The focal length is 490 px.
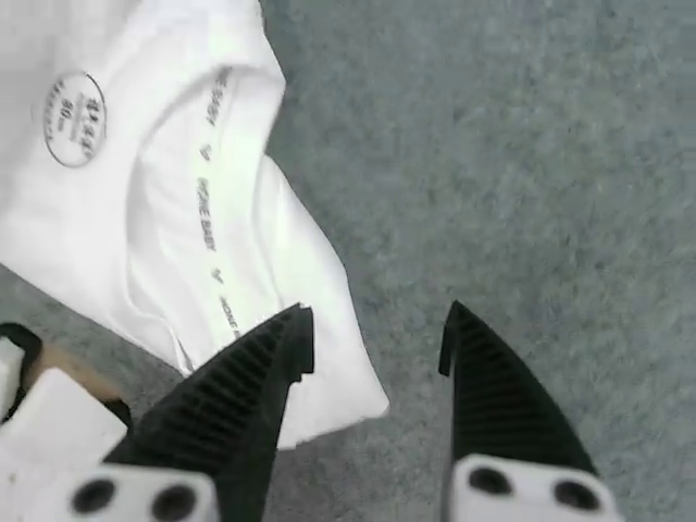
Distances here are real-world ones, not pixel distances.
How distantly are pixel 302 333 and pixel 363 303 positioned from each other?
0.351 ft

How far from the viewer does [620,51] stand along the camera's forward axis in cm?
21.6

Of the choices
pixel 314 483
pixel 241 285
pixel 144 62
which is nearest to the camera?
pixel 144 62

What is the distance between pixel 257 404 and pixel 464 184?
0.158m

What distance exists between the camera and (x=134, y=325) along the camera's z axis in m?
0.209

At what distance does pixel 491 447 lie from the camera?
82mm

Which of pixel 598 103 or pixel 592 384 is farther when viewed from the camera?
pixel 592 384

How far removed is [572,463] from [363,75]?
0.537 ft

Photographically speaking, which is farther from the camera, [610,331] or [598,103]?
[610,331]

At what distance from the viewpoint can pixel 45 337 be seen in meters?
0.210

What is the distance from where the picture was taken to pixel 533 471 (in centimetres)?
7.5

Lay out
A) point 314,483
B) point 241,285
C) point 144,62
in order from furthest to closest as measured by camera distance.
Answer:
point 314,483 > point 241,285 > point 144,62

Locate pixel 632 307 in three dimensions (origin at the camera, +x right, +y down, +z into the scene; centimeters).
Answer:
(15.3, 2.7, 26.0)

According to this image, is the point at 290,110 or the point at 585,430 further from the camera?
the point at 585,430

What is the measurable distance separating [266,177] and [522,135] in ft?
0.375

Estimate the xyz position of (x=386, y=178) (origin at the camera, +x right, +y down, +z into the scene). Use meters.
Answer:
(0.020, -0.033, 0.215)

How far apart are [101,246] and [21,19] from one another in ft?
0.279

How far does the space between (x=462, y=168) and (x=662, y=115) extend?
0.324ft

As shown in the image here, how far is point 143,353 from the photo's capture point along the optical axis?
0.220 meters

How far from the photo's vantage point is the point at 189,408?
9.2 cm

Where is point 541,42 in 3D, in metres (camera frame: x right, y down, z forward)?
(0.084, -0.089, 0.209)

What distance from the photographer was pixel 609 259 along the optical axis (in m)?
0.248

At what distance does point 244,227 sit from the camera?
0.664 feet
